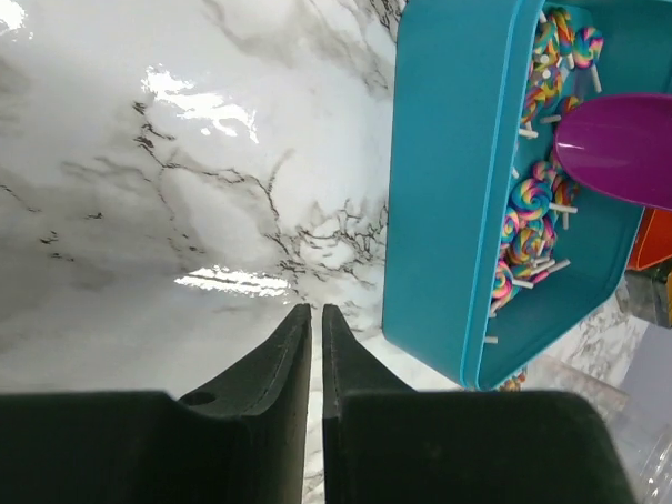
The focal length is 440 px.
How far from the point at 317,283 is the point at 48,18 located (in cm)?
13.2

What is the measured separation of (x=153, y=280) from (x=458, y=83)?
13.4 centimetres

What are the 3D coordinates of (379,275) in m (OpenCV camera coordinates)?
(0.022, 0.012, 0.226)

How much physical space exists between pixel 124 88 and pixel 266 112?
48 mm

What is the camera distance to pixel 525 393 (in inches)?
1.34

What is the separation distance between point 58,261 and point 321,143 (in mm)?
102

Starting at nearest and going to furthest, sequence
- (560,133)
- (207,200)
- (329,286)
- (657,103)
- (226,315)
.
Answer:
(207,200)
(226,315)
(329,286)
(657,103)
(560,133)

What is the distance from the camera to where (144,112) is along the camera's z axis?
0.130m

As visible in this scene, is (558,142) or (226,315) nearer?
(226,315)

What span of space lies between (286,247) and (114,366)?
7.7 centimetres

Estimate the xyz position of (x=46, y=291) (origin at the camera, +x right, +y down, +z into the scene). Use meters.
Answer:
(-0.086, 0.012, 0.128)

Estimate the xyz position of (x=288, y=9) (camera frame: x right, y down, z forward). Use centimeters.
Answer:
(-1.6, -8.3, 14.9)

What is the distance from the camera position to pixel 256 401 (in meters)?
0.071

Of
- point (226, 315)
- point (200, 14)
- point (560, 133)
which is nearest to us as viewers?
point (200, 14)

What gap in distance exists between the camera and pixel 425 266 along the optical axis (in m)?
0.203

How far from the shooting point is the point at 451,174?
180 mm

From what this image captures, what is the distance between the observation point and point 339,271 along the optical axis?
0.677ft

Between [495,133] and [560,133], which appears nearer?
[495,133]

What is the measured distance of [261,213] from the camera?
0.552 feet

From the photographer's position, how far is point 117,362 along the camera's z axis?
0.489ft

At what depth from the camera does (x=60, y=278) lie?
0.129 metres

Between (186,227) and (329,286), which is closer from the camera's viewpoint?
(186,227)
